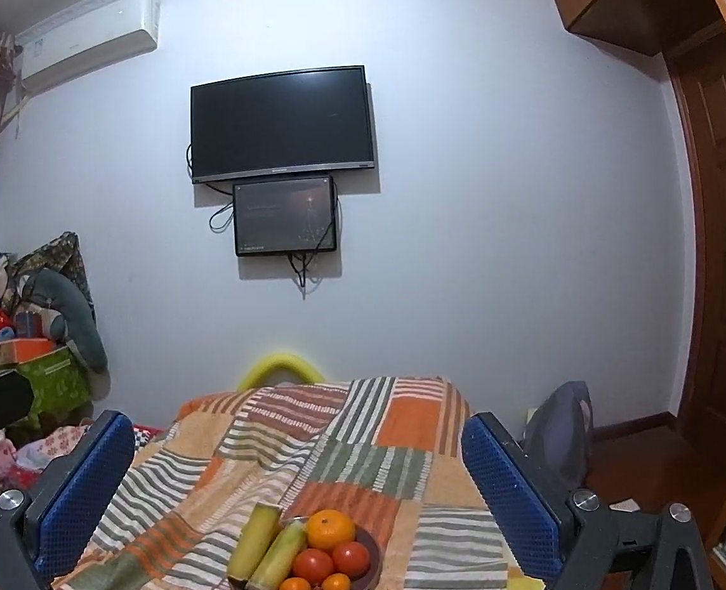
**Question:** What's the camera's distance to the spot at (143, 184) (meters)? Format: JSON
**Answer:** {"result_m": 1.45}

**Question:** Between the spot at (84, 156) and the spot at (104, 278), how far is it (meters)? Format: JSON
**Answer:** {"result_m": 0.61}

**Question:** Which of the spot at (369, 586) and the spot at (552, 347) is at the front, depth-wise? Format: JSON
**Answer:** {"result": "spot at (369, 586)"}

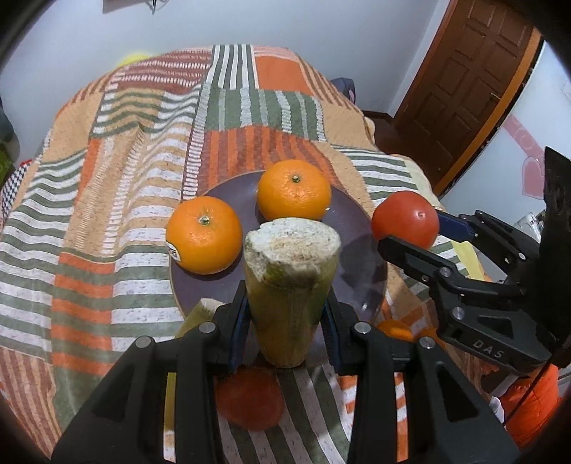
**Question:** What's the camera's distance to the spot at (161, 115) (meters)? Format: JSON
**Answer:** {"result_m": 0.27}

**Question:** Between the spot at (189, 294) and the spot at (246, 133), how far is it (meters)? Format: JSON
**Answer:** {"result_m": 0.21}

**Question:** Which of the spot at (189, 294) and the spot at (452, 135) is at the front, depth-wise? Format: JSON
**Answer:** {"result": "spot at (189, 294)"}

